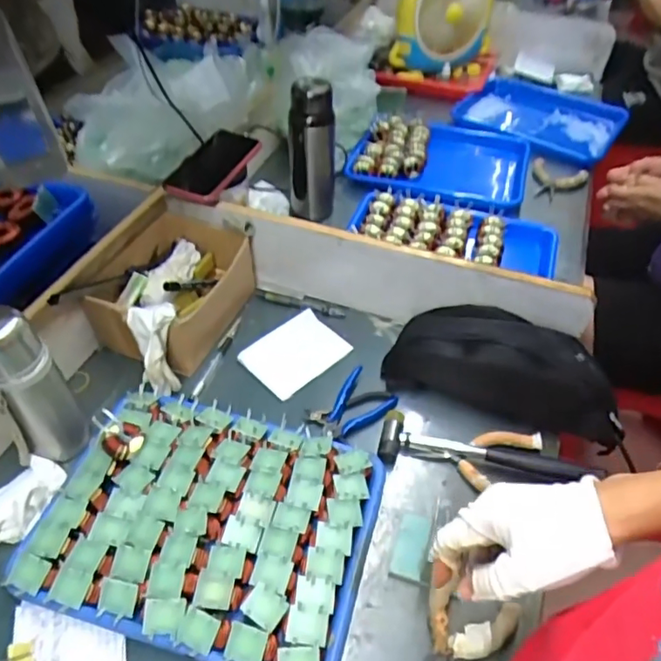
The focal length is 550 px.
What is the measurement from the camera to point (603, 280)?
107.0cm

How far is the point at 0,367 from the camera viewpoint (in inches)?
21.10

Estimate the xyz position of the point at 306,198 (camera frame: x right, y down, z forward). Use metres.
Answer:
(-0.044, -0.241, 1.001)

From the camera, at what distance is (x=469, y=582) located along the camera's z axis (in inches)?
14.90

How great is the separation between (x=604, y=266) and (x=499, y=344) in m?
0.550

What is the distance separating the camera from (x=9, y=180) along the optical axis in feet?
1.749

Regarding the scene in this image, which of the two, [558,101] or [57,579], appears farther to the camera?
[558,101]

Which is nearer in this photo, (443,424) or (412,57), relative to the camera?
(443,424)

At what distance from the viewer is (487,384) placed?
66.5 cm

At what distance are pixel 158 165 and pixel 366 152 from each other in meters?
0.445

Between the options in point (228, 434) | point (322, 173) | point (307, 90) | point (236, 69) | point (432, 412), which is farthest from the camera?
point (236, 69)

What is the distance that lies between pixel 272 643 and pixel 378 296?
46.1cm

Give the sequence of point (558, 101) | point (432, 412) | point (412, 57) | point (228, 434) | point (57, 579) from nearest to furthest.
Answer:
1. point (57, 579)
2. point (228, 434)
3. point (432, 412)
4. point (558, 101)
5. point (412, 57)

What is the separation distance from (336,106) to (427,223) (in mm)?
485

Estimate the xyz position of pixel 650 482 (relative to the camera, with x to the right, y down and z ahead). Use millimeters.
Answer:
(209, 99, 359)

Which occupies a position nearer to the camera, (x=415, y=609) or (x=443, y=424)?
(x=415, y=609)

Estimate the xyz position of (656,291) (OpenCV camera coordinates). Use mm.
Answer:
(629, -75, 1061)

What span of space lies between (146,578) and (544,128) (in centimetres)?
121.9

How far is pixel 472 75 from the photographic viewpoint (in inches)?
58.73

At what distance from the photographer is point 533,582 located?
13.78 inches

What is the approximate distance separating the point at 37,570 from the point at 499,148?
1.157 metres

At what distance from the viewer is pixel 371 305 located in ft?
2.660

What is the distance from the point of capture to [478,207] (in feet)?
3.168
